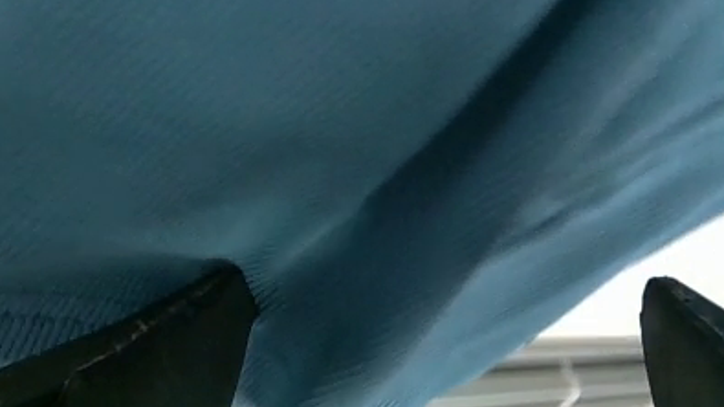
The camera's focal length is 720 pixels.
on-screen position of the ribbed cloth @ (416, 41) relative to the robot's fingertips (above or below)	above
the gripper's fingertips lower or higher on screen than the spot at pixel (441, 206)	lower
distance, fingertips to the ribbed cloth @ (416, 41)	5.5 cm
